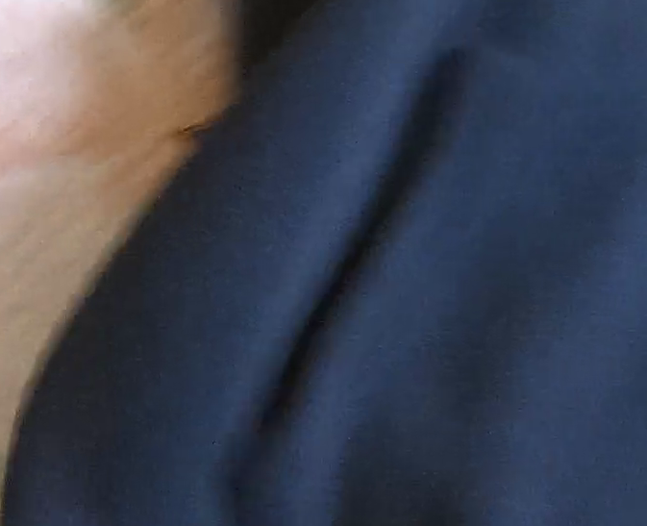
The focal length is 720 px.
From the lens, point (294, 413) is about 14.8 centimetres away.
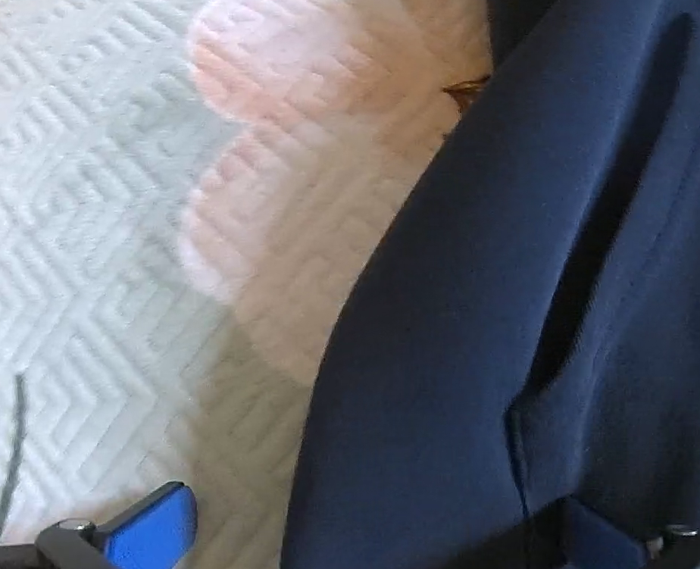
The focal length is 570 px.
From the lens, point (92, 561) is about 7.7 centimetres away.
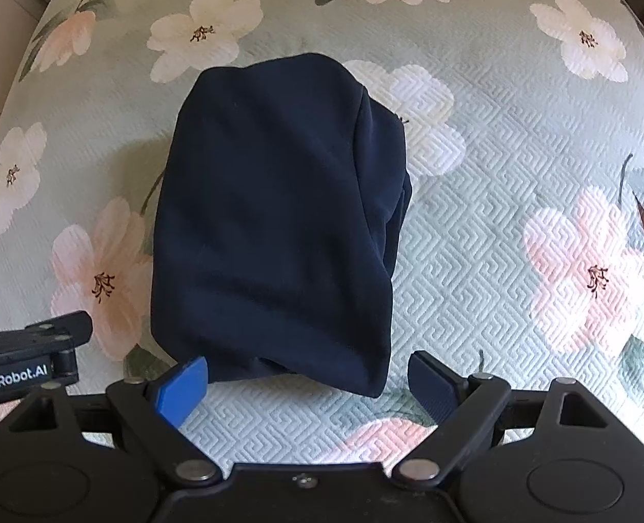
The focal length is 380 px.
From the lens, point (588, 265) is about 32.4 centimetres away.
